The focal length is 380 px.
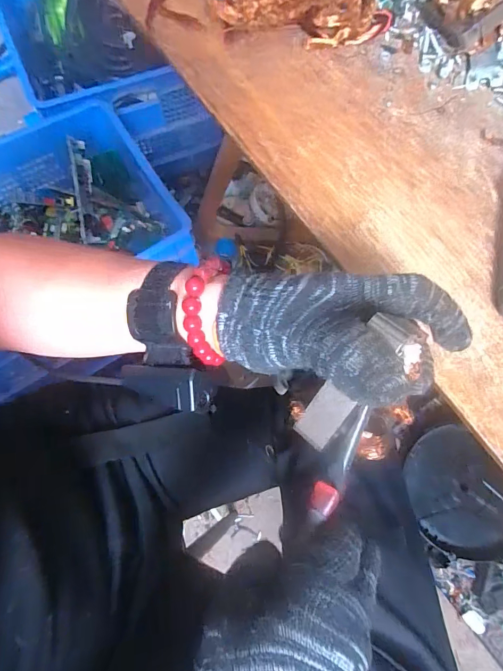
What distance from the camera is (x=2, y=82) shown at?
1266 millimetres

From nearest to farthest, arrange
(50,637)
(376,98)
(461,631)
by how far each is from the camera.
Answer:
1. (50,637)
2. (376,98)
3. (461,631)

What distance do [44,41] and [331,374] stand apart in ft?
4.42

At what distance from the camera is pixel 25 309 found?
0.944 ft

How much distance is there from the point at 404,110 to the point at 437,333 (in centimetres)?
26.9

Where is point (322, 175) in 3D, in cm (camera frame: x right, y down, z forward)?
(6.7, -14.6, 37.0)

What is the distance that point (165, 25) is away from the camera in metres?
0.42

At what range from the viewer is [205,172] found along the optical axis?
3.825 ft

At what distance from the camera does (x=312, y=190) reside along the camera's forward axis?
36.6 cm

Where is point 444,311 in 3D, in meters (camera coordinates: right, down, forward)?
(0.119, -0.014, 0.235)

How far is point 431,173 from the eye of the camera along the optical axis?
0.37m

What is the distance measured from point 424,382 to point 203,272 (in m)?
0.16

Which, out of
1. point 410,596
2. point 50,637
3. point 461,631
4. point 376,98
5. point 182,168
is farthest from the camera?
point 182,168

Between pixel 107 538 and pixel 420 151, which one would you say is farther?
pixel 420 151

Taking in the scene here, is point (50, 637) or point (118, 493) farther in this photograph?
point (118, 493)

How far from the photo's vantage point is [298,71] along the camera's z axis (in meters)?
0.41

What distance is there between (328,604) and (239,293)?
0.17 metres

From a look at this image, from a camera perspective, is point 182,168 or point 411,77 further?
point 182,168

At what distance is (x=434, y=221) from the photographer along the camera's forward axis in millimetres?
351

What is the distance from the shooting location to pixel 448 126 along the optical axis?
15.19 inches

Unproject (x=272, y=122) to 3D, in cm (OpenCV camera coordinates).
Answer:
(2.2, -20.2, 38.8)

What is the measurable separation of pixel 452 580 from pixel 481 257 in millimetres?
911

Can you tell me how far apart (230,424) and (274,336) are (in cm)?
26.0
